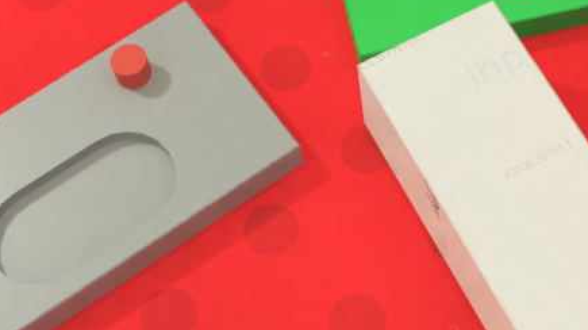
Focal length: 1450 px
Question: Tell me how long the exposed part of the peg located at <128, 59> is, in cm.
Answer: Approximately 0.8 cm.

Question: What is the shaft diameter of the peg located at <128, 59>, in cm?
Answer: Approximately 1.1 cm.

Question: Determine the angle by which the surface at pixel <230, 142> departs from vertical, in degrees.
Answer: Approximately 90°.

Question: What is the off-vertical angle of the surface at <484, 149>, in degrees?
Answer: Approximately 90°.

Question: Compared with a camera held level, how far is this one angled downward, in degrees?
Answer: Approximately 64°.

